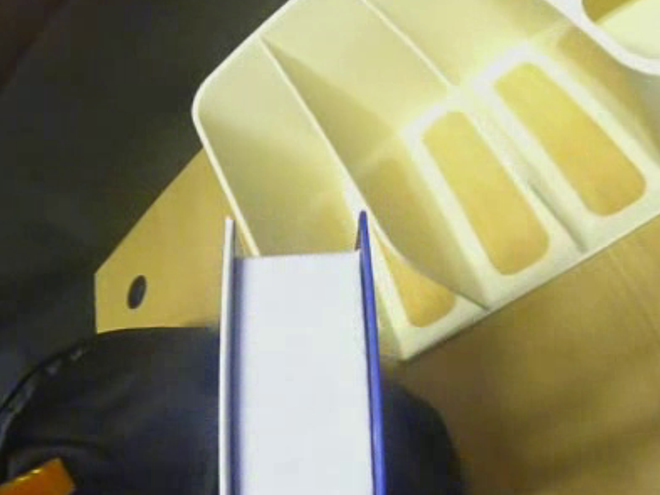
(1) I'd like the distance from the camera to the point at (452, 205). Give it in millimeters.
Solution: The distance between the lens and the point at (452, 205) is 426 mm.
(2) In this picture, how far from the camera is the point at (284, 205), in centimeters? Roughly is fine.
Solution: Along the camera's viewing axis, the point at (284, 205) is 42 cm out.
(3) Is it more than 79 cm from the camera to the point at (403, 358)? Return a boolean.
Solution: False
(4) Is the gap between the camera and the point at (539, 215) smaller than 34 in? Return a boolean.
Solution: True
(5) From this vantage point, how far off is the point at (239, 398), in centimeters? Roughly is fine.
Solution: The z-distance from the camera to the point at (239, 398) is 10 cm.
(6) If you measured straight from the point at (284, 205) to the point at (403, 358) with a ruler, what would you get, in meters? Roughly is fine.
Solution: From the point at (284, 205) to the point at (403, 358) it is 0.16 m.
